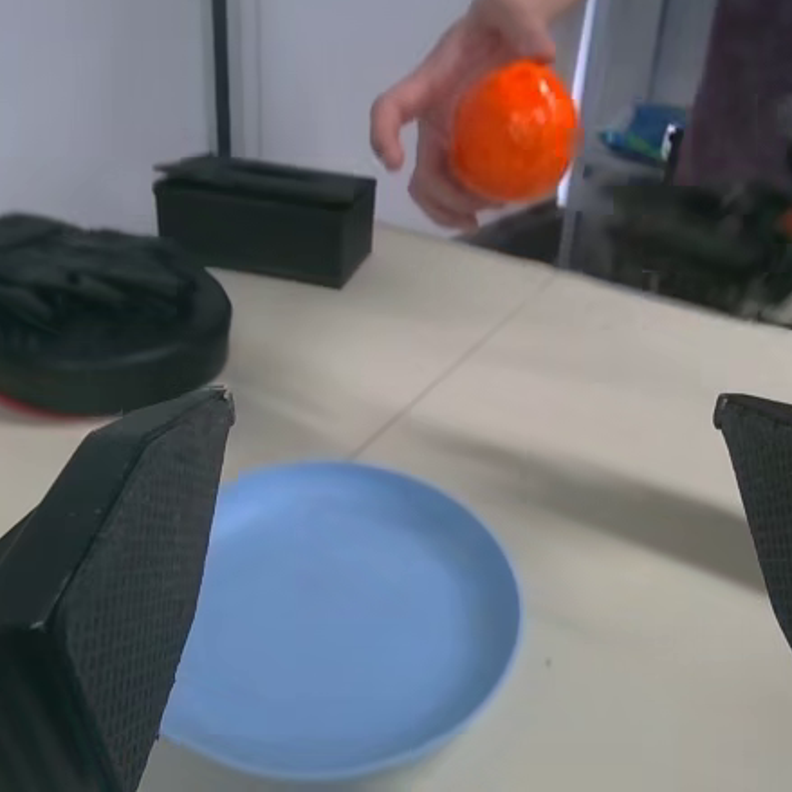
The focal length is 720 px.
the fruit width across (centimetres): 6.5
